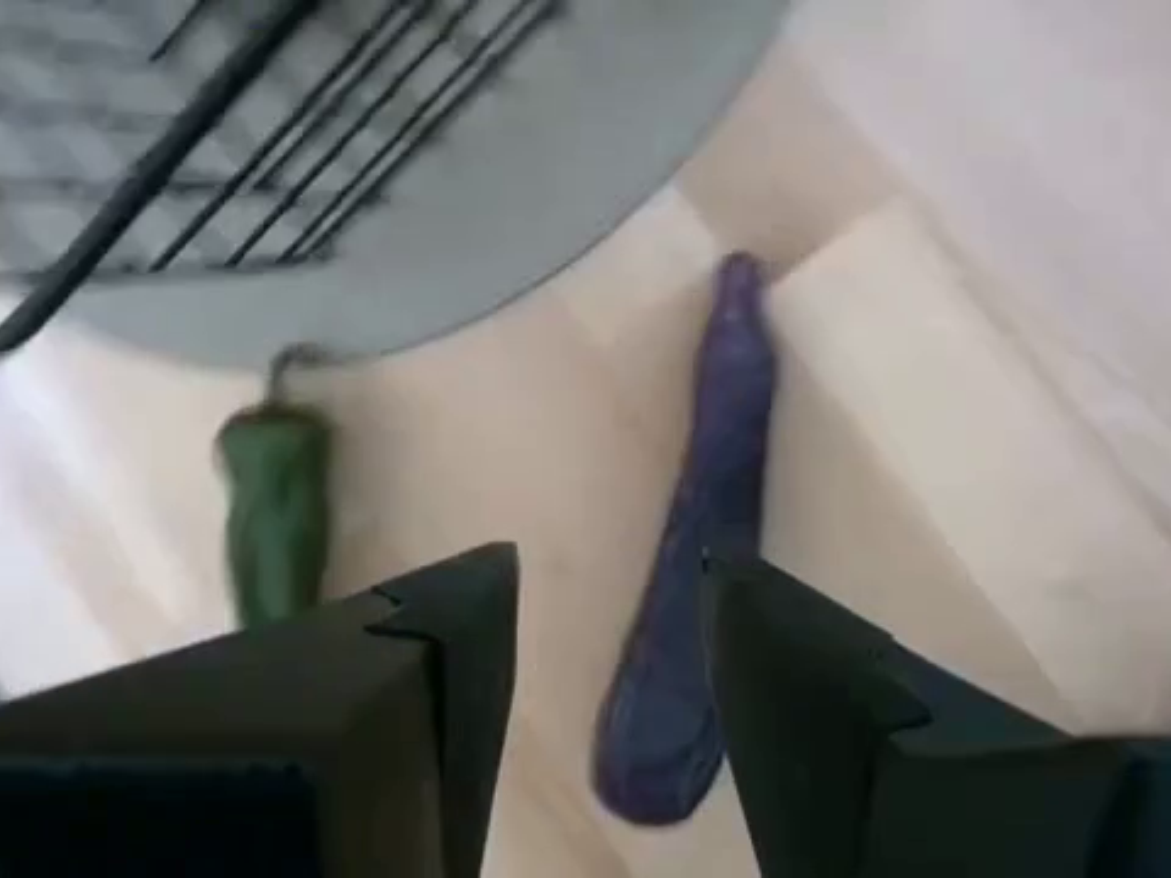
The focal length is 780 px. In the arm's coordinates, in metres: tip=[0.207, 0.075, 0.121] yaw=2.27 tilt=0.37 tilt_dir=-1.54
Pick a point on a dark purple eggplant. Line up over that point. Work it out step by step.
Dark purple eggplant: at (735, 379)
Spot straight below the gripper: (696, 448)
Gap right in the image ≈ 0.010 m
Gap up in the image ≈ 0.019 m
Image right, in the arm's axes = (cos(yaw), sin(yaw)) = (cos(2.27), sin(2.27)) = (-0.644, 0.765)
Image up, in the arm's axes = (-sin(yaw), cos(yaw)) = (-0.765, -0.644)
Move = gap right × image right + gap up × image up = 0.010 × (-0.644, 0.765) + 0.019 × (-0.765, -0.644) = (-0.021, -0.005) m
Goal = tip + move = (0.207, 0.075) + (-0.021, -0.005) = (0.186, 0.070) m
Length of the move = √((-0.021)² + (-0.005)²) = 0.022 m
Already lined up (within 0.02 m)? 0.022 ≥ 0.02, so no
